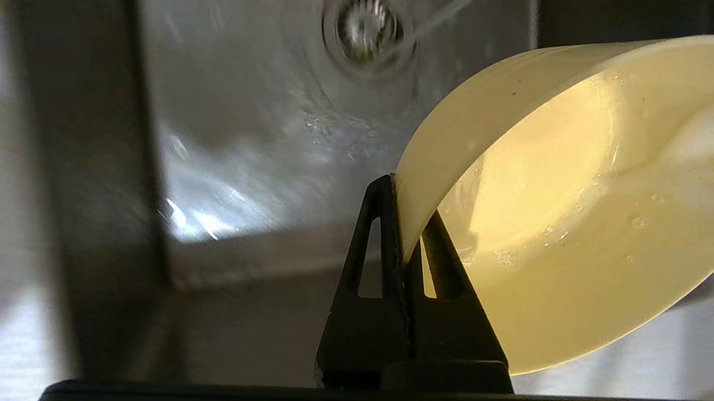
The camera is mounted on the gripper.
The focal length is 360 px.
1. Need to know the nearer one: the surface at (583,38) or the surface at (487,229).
surface at (487,229)
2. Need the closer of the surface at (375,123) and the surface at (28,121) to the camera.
surface at (28,121)
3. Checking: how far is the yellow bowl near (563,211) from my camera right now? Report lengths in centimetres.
16.7
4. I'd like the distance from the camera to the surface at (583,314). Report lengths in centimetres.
15.2
